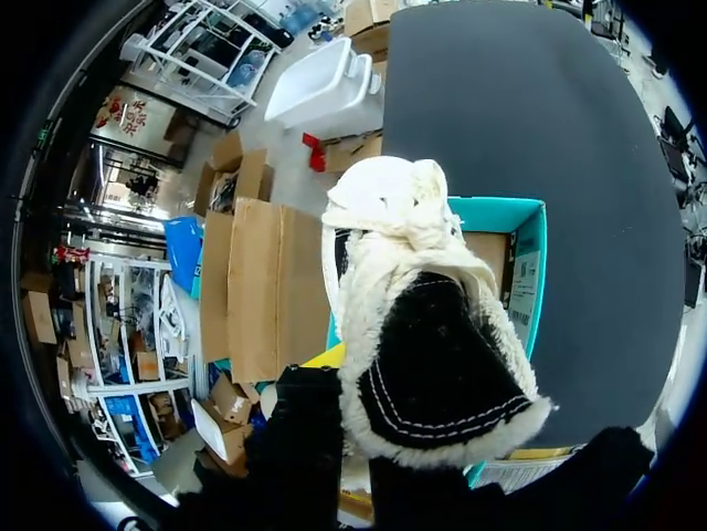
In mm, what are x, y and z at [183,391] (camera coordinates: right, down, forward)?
(-1842, 1405, 1697)

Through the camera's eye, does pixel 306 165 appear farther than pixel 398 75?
Yes

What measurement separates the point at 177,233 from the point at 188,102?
2394 millimetres

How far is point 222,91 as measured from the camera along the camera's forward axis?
193.1 centimetres

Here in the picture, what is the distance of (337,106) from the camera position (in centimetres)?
68.9

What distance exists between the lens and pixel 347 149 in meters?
0.975

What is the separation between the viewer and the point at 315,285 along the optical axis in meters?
0.689

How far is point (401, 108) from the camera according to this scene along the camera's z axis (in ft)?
1.335

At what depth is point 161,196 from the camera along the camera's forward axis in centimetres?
222.3

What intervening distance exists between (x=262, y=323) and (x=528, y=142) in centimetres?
68.9

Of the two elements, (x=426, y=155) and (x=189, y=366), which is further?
(x=189, y=366)

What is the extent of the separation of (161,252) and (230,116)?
1952mm

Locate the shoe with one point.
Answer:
(432,365)

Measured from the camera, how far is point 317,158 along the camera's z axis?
1.411 meters

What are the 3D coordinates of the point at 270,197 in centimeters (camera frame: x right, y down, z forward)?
(-69.2, -50.6, 175.6)

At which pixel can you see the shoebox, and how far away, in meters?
[528,278], 0.186 meters

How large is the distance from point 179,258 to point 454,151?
1153 mm

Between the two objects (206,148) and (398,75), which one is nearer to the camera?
(398,75)

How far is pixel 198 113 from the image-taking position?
2051 millimetres
